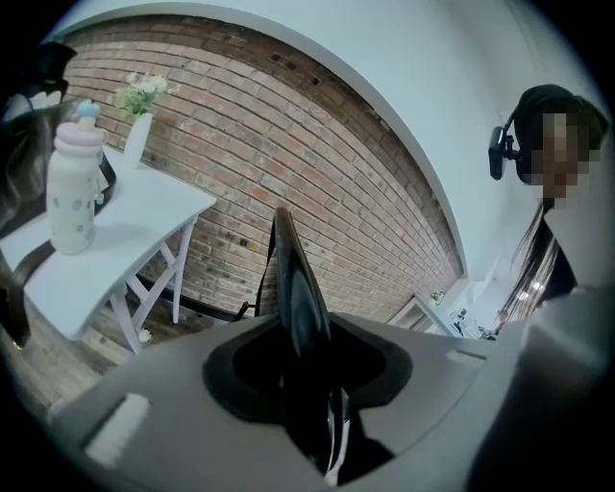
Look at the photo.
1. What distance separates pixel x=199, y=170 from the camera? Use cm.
45.5cm
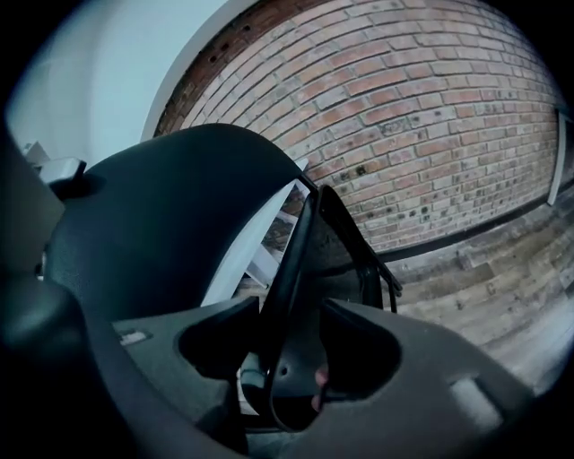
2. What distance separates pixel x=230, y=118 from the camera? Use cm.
46.3cm
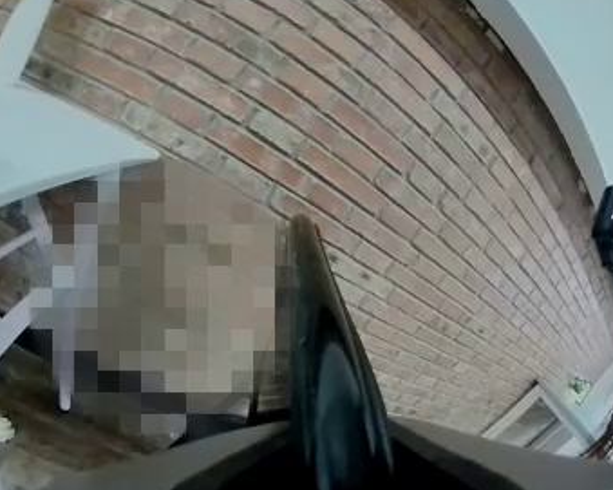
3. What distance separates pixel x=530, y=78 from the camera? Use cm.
51.6cm
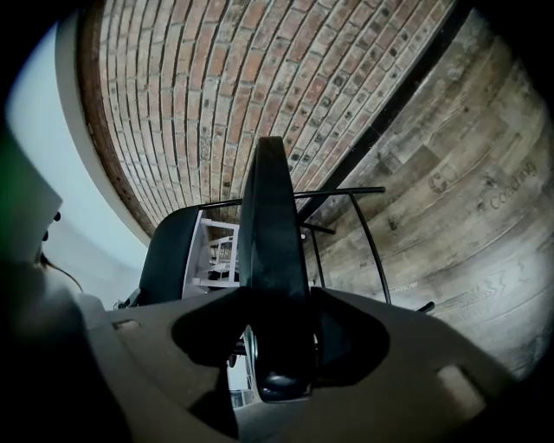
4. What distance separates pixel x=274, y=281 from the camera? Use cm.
8.6cm
